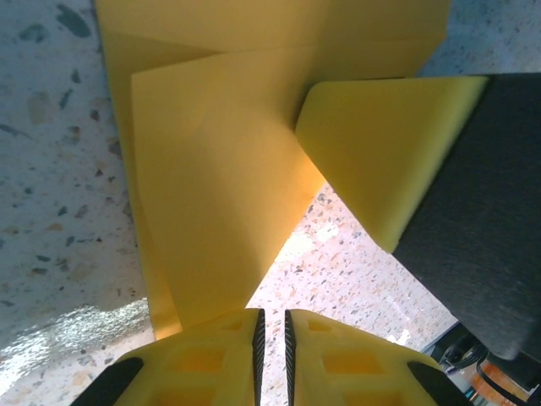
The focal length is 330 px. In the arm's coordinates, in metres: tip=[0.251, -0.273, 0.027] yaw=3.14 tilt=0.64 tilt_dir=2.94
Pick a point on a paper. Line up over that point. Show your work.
Paper: pixel (211, 169)
Going straight down, the gripper lands at: (251, 295)
Error right in the picture: about -0.006 m
Error up in the picture: about 0.044 m
Picture right, in the arm's axes = (cos(yaw), sin(yaw)) = (cos(3.14), sin(3.14)) = (-1.000, 0.002)
Picture up, in the arm's axes = (-sin(yaw), cos(yaw)) = (-0.002, -1.000)
Move = error right * picture right + error up * picture up = -0.006 * (-1.000, 0.002) + 0.044 * (-0.002, -1.000) = (0.006, -0.044) m
Target = tip + move = (0.251, -0.273) + (0.006, -0.044) = (0.257, -0.317) m
Distance to move = sqrt(0.006^2 + (-0.044)^2) = 0.044 m
Lined up already (within 0.02 m)? 0.044 >= 0.02, so no
